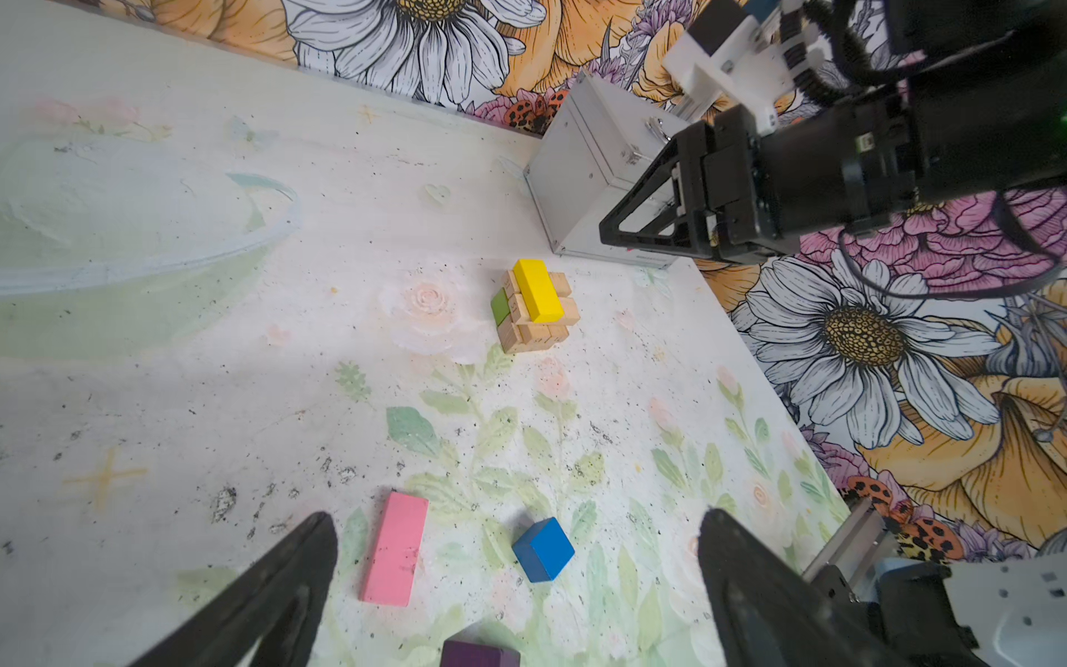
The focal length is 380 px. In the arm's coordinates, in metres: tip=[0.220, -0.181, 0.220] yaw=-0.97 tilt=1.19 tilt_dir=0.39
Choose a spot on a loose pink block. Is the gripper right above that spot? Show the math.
Loose pink block: at (395, 549)
Going straight down, the gripper lands at: (367, 598)
Offset right in the image ≈ 0.012 m
Offset up in the image ≈ 0.026 m
Image right, in the arm's axes = (cos(yaw), sin(yaw)) = (cos(-0.97), sin(-0.97)) = (0.565, -0.825)
Image up, in the arm's axes = (-sin(yaw), cos(yaw)) = (0.825, 0.565)
Move = offset right × image right + offset up × image up = 0.012 × (0.565, -0.825) + 0.026 × (0.825, 0.565) = (0.028, 0.005) m
Target = tip + move = (0.220, -0.181) + (0.028, 0.005) = (0.248, -0.176) m
Length of the move = √(0.028² + 0.005²) = 0.028 m
Lined up (within 0.02 m)? 0.028 ≥ 0.02, so no
